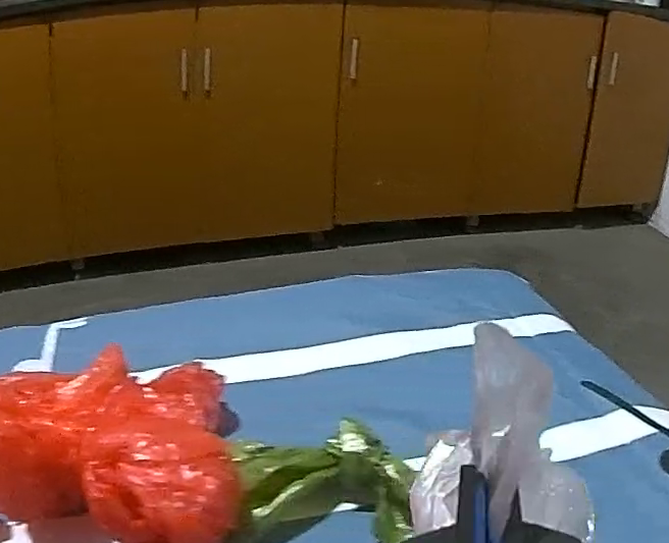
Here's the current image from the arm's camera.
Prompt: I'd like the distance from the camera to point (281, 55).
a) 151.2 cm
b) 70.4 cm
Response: a

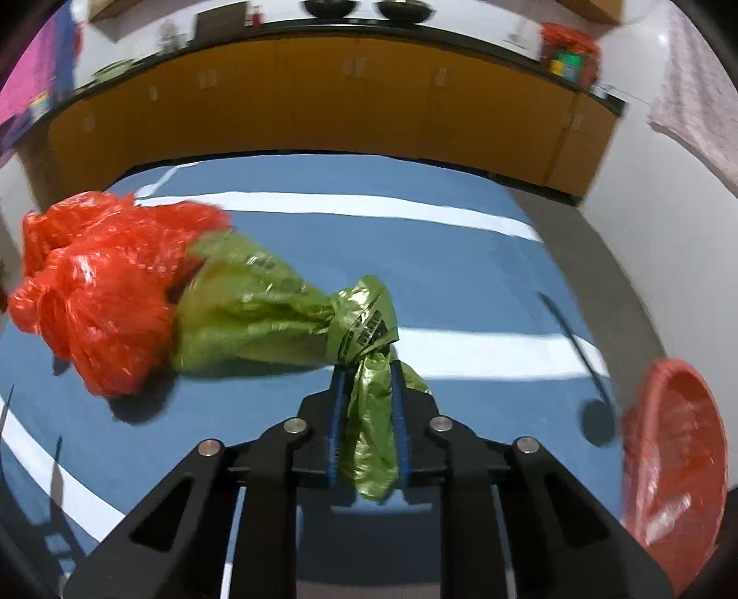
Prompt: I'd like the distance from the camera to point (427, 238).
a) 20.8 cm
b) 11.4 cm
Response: a

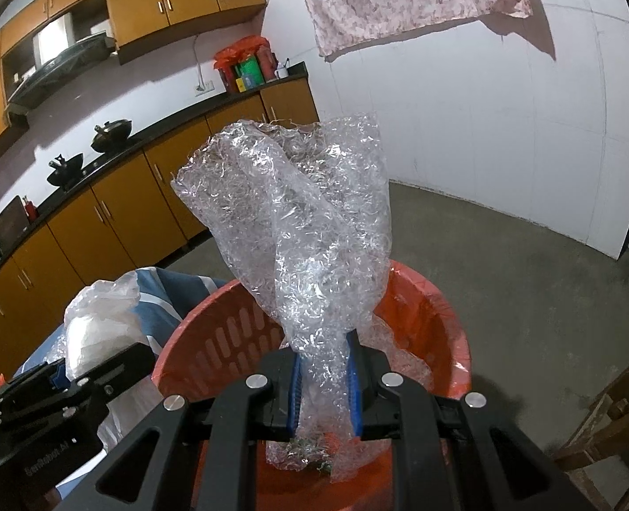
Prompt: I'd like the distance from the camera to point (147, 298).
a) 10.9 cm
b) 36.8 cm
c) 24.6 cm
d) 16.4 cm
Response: b

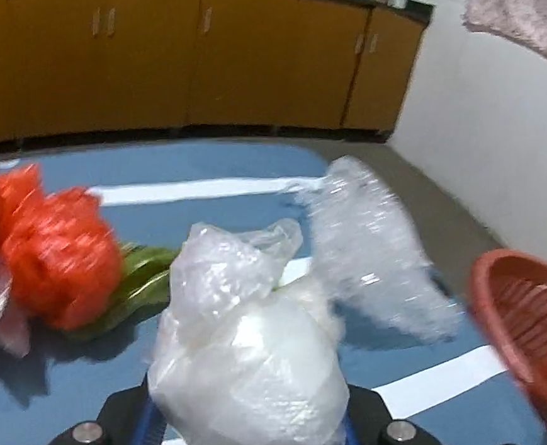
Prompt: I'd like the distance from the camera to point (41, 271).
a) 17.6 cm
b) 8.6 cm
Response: a

